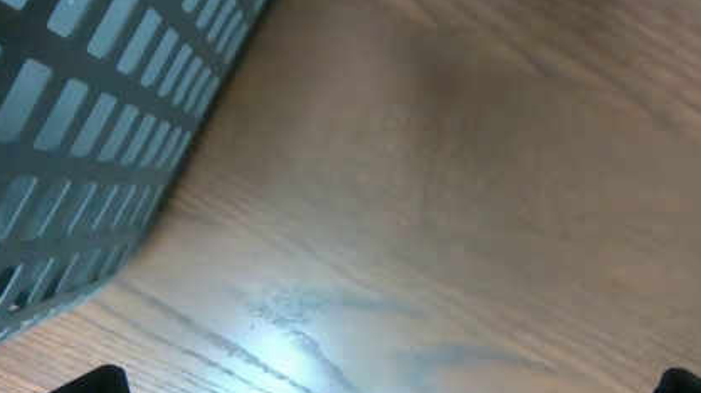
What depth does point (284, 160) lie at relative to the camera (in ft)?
1.246

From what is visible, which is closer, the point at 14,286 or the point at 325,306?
the point at 14,286

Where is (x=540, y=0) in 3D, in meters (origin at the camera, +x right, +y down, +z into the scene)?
(0.133, -0.137, 0.375)

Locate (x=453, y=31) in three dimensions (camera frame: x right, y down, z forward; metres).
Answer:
(0.072, -0.115, 0.377)

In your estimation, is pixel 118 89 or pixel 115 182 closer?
pixel 118 89

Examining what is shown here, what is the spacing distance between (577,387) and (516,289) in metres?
0.078

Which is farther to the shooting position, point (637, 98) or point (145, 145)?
point (637, 98)

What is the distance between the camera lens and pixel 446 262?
0.369m

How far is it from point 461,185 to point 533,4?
0.137m

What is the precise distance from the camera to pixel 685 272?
35.8 cm

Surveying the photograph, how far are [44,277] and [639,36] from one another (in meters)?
0.388

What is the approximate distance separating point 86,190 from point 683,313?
0.370 m

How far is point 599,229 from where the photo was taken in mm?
363

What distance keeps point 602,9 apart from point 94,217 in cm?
34.6

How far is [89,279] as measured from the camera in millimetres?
315

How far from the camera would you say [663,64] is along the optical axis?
36.6 cm

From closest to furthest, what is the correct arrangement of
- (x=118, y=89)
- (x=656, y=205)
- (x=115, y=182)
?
(x=118, y=89), (x=115, y=182), (x=656, y=205)

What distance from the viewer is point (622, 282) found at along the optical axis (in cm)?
36.0

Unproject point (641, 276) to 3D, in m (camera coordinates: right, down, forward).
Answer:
(0.200, 0.055, 0.360)

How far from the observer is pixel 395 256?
1.218 feet

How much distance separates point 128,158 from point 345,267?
16.0cm

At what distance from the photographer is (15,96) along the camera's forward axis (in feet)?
0.538

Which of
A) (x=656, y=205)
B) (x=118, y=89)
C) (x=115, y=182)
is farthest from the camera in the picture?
(x=656, y=205)
